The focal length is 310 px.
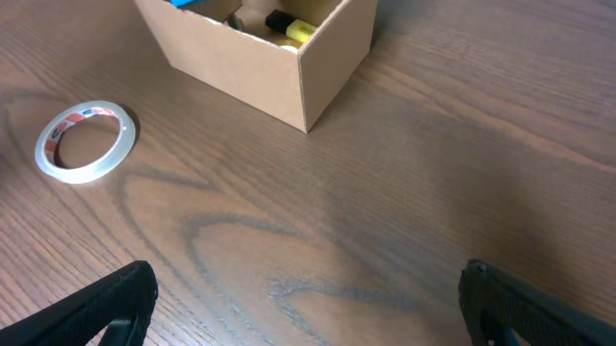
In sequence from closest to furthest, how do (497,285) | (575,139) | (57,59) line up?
(497,285) < (575,139) < (57,59)

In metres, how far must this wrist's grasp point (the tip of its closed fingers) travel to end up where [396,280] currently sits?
0.171

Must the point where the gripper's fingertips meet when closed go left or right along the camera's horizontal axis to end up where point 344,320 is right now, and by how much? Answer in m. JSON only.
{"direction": "right", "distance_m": 0.029}

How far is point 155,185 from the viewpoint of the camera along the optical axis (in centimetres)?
29.4

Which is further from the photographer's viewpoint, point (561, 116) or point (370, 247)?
point (561, 116)

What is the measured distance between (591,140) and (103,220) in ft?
1.492

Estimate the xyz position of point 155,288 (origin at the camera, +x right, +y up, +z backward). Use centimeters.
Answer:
(-4.7, -3.7, -9.8)

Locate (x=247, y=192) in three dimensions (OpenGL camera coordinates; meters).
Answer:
(-0.052, -0.019, -0.285)

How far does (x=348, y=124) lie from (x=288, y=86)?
0.080 meters

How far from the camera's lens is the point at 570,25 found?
1.181 ft

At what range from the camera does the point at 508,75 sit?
0.331 m

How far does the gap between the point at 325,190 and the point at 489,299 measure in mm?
203

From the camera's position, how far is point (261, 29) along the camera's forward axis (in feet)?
1.270

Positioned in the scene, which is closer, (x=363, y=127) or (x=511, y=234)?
(x=511, y=234)

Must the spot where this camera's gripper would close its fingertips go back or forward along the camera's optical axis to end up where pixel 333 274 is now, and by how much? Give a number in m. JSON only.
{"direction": "forward", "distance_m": 0.152}

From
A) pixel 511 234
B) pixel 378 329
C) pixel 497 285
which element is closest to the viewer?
pixel 497 285

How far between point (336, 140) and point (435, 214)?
0.368ft

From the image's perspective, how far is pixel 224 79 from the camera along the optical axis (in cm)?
31.8

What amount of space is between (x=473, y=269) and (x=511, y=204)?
8.50 inches

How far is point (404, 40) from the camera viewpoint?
36.4 cm

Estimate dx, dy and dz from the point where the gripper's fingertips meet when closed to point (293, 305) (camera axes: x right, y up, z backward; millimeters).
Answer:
(-9, -67, -143)

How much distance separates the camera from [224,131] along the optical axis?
0.319m

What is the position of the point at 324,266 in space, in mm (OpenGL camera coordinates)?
(16, -76, -250)

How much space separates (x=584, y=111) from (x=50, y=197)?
52.4cm

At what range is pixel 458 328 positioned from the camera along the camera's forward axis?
0.734ft

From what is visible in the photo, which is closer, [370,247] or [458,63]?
[370,247]

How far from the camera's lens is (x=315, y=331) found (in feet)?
0.750
